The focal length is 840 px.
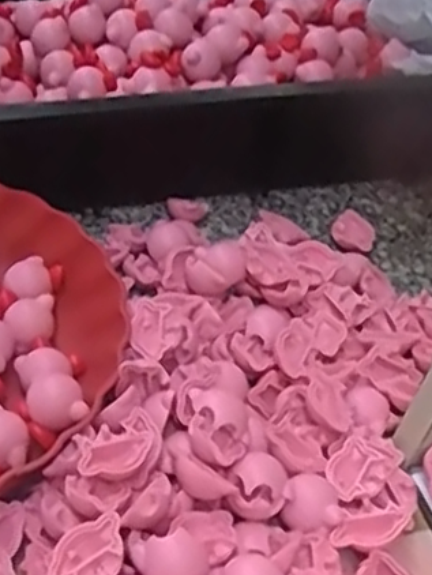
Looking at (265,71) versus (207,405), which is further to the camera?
(265,71)

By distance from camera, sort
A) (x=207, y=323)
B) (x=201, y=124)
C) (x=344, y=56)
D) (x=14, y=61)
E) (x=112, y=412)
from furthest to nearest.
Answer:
(x=344, y=56)
(x=14, y=61)
(x=201, y=124)
(x=207, y=323)
(x=112, y=412)

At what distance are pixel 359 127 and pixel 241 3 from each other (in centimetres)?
14.9

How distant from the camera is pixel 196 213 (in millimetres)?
567

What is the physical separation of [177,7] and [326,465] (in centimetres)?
36.1

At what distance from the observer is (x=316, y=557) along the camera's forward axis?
38.4 cm

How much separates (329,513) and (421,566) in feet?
0.185

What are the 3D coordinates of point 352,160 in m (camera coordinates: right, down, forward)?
(0.098, -0.092, 0.628)

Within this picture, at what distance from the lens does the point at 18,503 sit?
377mm

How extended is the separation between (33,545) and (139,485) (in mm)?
56

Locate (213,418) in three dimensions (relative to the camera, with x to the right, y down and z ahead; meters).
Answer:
(-0.002, 0.062, 0.393)

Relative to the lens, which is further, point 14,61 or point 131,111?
point 14,61

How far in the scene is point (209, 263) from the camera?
0.515 m

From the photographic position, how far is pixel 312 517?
0.395 meters

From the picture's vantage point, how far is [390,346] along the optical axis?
0.485 m

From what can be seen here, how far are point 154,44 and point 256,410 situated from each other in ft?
0.927

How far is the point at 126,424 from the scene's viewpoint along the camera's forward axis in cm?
39.7

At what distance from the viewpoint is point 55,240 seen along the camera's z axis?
0.495 m

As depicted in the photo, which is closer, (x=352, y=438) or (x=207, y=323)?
(x=352, y=438)

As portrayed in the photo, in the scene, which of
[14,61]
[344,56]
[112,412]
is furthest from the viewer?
[344,56]

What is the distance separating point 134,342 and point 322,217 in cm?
23.1

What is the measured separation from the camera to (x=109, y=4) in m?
0.615

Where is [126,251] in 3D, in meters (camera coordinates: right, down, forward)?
(-0.057, -0.023, 0.528)
